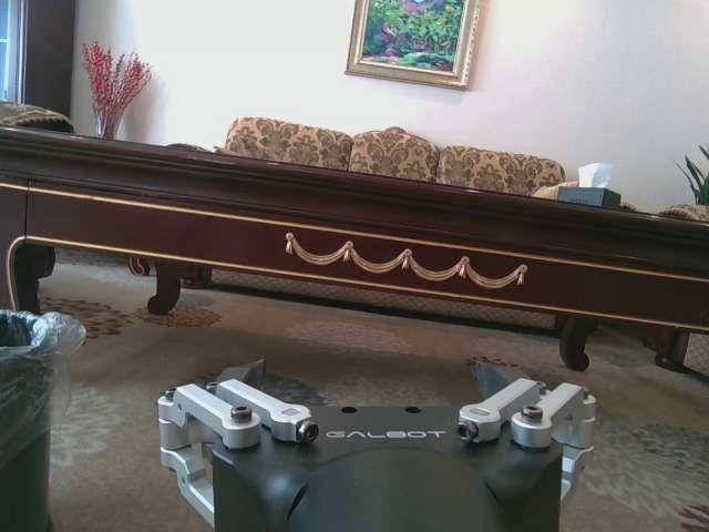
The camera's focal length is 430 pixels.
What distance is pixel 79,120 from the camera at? From the viewpoint of this photo, pixel 79,120 is 9.2 ft away.
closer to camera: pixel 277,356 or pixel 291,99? Between pixel 277,356 and pixel 291,99, the lens is nearest to pixel 277,356.
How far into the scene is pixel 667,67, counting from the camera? From the viewpoint of this photo, pixel 667,67 is 8.9 ft away.
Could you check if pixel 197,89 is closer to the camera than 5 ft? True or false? false
